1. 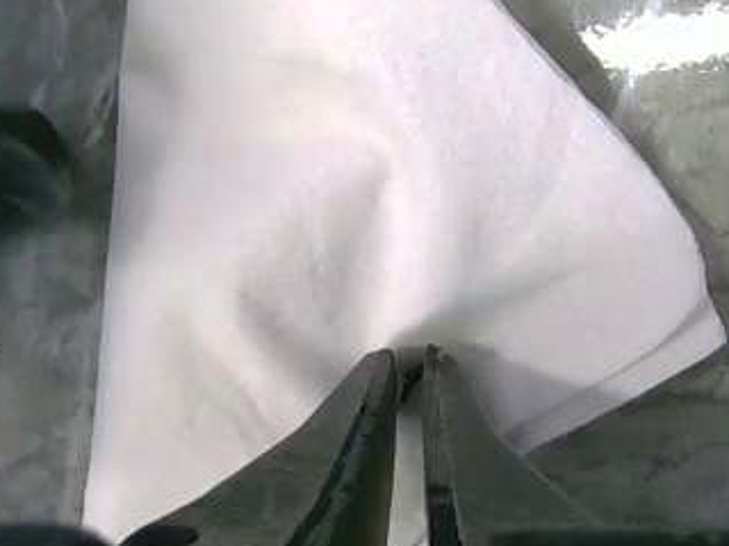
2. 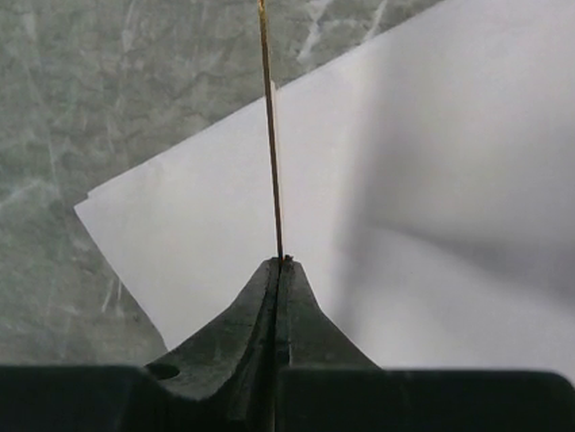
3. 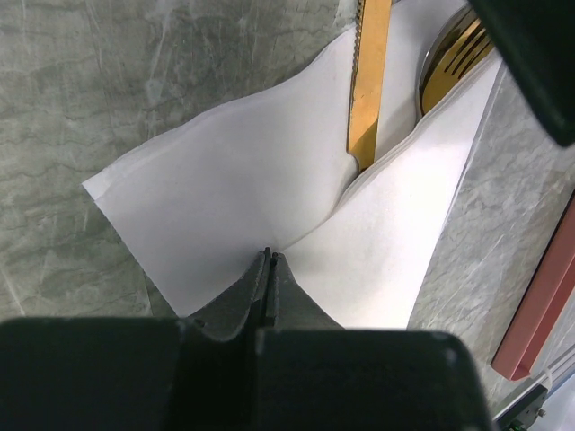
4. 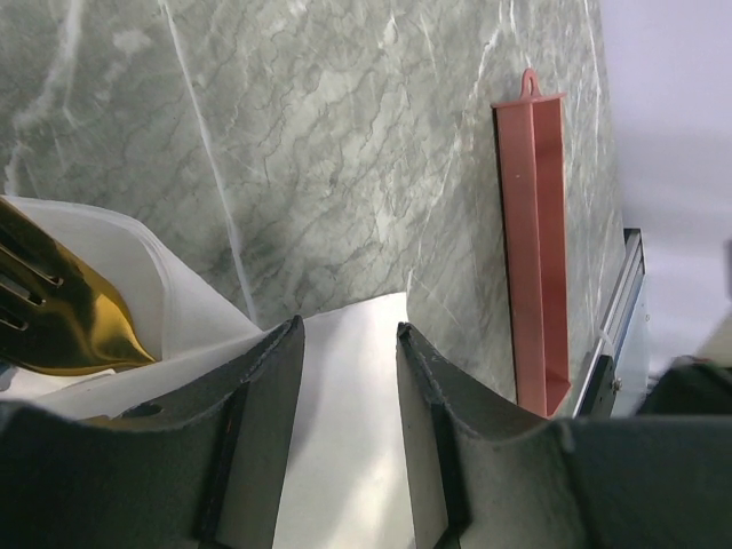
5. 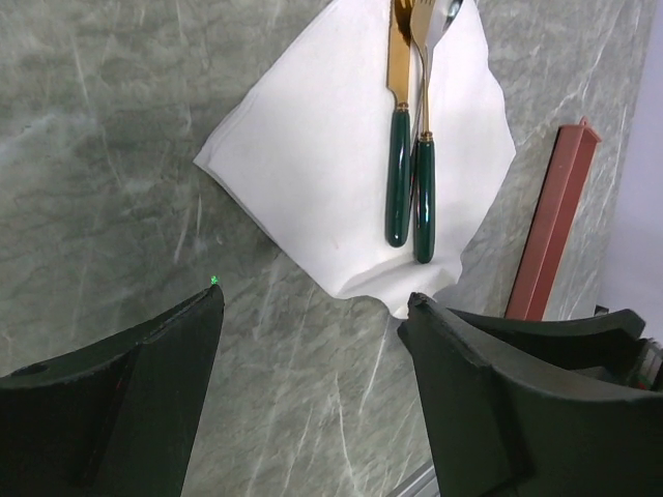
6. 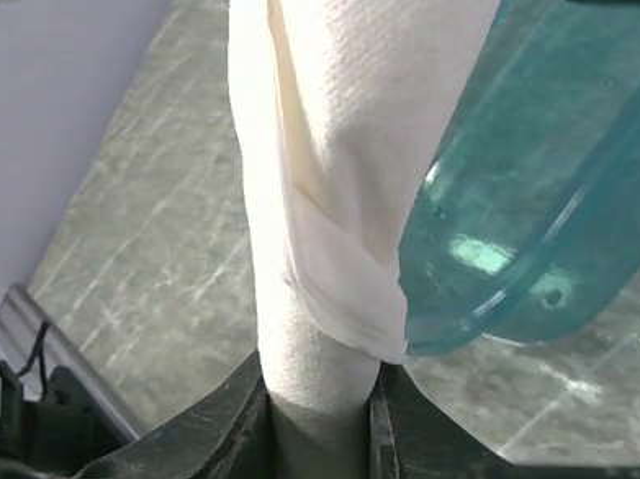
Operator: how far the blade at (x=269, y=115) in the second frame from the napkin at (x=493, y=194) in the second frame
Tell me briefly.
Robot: Somewhere around 7.5 cm.
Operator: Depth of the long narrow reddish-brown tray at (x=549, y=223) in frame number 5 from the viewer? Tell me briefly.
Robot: 38.6 cm or so.
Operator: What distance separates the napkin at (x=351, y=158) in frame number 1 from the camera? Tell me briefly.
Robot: 14.5 cm or so.
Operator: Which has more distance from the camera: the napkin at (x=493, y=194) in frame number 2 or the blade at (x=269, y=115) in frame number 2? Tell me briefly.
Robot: The more distant is the blade.
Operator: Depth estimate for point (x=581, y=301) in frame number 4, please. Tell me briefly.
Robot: About 40.3 cm.
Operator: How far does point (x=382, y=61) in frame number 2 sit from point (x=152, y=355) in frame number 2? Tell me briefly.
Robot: About 18.1 cm apart.
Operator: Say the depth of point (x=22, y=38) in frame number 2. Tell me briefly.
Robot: 22.4 cm.
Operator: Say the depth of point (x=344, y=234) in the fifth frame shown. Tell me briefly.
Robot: 23.7 cm from the camera.
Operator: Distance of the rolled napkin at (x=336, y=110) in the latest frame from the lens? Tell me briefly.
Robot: Looks like 9.4 cm.
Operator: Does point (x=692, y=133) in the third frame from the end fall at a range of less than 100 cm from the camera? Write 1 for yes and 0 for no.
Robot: 1
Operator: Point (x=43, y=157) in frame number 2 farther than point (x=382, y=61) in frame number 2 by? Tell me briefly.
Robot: 9.5 cm farther.
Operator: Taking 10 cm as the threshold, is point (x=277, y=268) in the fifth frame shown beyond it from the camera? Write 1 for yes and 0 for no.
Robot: 1
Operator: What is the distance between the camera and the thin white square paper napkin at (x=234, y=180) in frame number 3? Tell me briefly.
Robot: 13.1 cm, roughly.
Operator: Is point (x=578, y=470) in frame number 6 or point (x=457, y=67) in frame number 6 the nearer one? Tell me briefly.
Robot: Closer: point (x=578, y=470) in frame number 6
